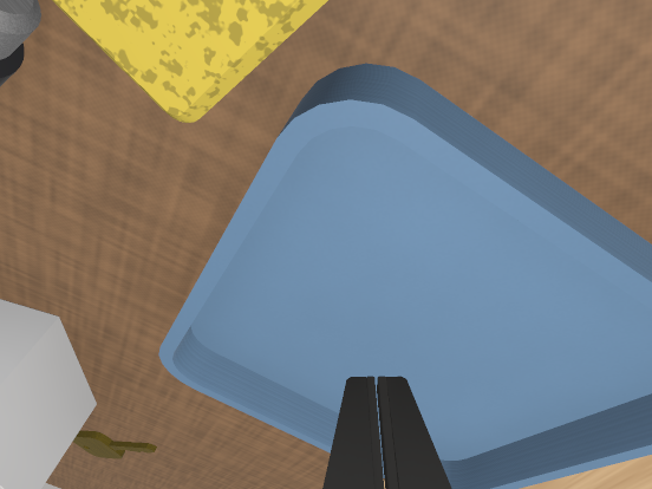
Looking at the block at (x=13, y=397) and pixel (x=212, y=180), the one further back is the block at (x=13, y=397).
The image puts the key at (x=109, y=445) at a depth of 9.6 inches.
The distance from the tray at (x=444, y=295) to pixel (x=135, y=98) is 3.3 inches.
Taking depth into account, the key at (x=109, y=445) and the block at (x=13, y=397) are 4.4 inches apart.
The tray at (x=444, y=295) sits 4.2 inches from the camera.
